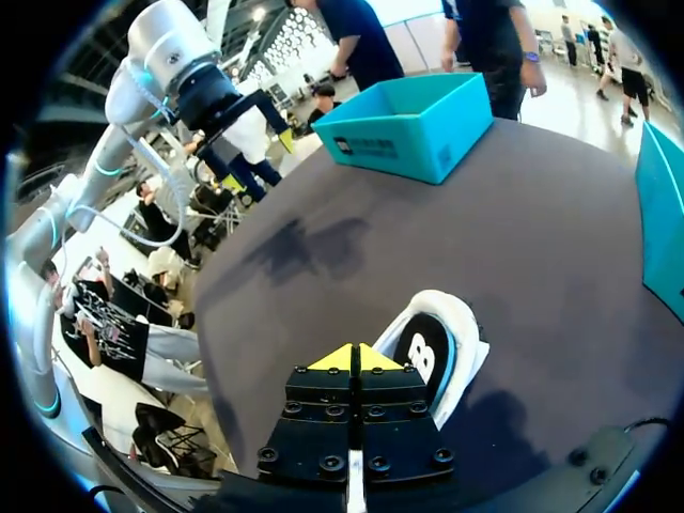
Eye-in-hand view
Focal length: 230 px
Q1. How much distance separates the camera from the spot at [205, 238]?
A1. The depth is 275cm.

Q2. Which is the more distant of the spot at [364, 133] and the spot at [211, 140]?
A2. The spot at [364, 133] is deeper.

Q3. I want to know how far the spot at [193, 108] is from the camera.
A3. Estimated at 14cm.

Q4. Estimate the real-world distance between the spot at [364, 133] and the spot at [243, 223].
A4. Somewhere around 55cm.

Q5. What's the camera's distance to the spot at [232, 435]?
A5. I'd say 28cm.

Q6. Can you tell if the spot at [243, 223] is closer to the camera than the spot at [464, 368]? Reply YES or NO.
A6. NO

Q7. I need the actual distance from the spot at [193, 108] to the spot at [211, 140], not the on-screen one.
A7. Straight line: 9cm.

